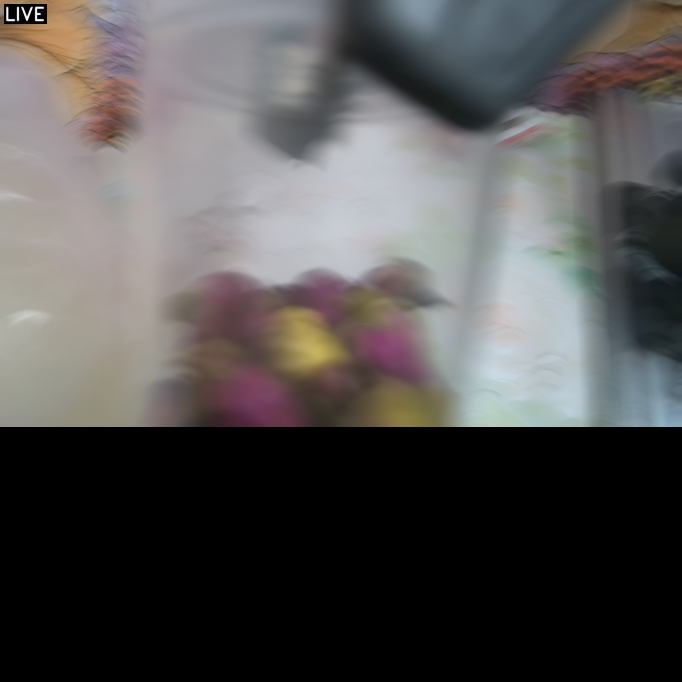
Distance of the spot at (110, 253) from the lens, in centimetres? 14.2
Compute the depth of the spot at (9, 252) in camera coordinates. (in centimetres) 9.7
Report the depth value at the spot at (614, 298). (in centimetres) 36.4
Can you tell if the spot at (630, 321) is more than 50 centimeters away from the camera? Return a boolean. false
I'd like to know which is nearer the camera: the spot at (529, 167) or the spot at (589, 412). spot at (589, 412)
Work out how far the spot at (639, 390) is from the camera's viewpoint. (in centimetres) 31.1
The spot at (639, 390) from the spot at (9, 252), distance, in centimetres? 44.8
